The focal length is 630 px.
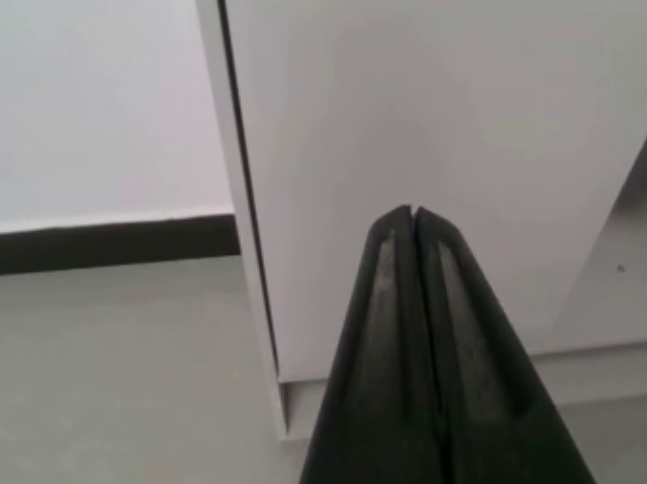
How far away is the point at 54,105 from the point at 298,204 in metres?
0.290

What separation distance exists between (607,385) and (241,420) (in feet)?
1.020

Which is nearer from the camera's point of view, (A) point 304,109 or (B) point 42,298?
(A) point 304,109

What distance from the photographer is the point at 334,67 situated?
236 mm

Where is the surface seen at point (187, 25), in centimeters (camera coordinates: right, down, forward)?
(-9.5, -15.3, 44.6)

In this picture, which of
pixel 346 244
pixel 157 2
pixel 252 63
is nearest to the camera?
pixel 252 63

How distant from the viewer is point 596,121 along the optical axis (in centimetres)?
27.2

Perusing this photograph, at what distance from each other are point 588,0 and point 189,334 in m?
0.435

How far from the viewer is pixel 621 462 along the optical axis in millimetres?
485

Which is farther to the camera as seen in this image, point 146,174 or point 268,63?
point 146,174

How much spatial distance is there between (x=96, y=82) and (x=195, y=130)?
0.262ft

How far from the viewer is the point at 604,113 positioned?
0.268m

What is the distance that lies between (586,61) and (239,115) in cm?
14.2

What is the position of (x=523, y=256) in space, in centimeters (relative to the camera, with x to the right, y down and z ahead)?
(11.2, 0.8, 34.1)

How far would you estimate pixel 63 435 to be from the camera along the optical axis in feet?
1.680

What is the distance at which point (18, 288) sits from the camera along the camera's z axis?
595 mm

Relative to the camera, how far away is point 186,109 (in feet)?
1.625

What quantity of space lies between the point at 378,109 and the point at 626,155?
0.129m

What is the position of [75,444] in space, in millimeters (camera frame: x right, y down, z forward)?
(-199, 164, 507)

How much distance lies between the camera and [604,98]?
0.262m

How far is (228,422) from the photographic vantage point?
0.514 m

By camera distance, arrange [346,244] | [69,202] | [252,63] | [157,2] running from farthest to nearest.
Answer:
[69,202] → [157,2] → [346,244] → [252,63]

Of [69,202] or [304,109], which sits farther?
[69,202]
